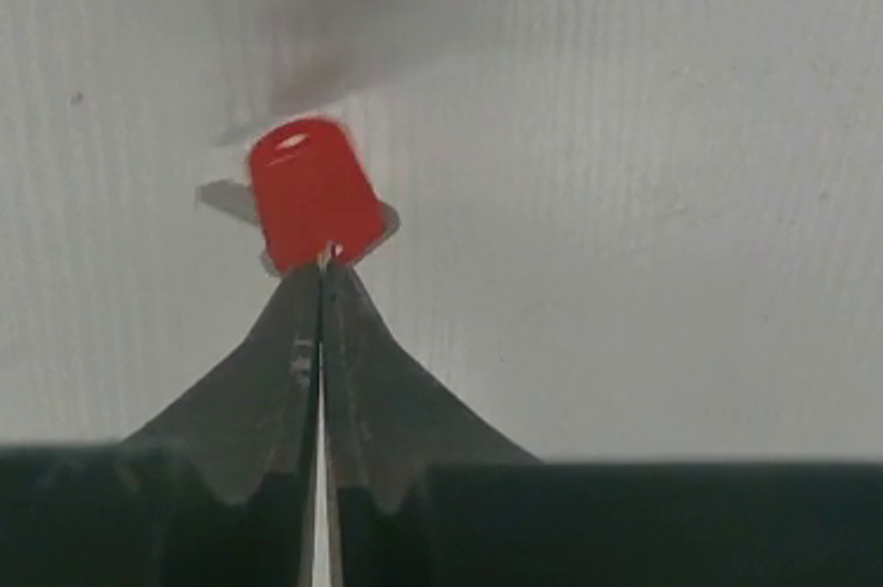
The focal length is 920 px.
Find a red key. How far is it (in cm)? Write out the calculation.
Pixel: (313, 193)
Opposite edges: (256, 207), (368, 180)
Span in pixels = √((368 − 256)² + (207 − 180)²) = 115 px
Physical span ≈ 2.6 cm
Distance from the camera = focal length × physical span ÷ span in pixels = 920 × 2.6 ÷ 115 = 20.8 cm
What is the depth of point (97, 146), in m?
0.211
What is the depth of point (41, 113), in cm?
20.9
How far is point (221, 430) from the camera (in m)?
0.082
